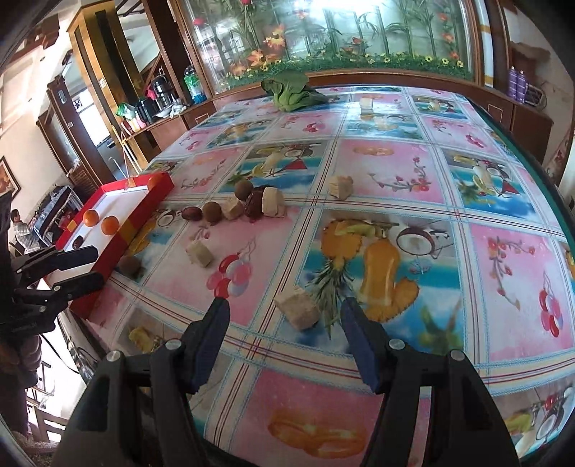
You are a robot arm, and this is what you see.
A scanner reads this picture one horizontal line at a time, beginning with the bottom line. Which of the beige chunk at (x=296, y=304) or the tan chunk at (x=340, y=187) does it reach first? The beige chunk.
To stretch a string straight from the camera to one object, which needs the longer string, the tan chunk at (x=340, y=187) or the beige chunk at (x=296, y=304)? The tan chunk.
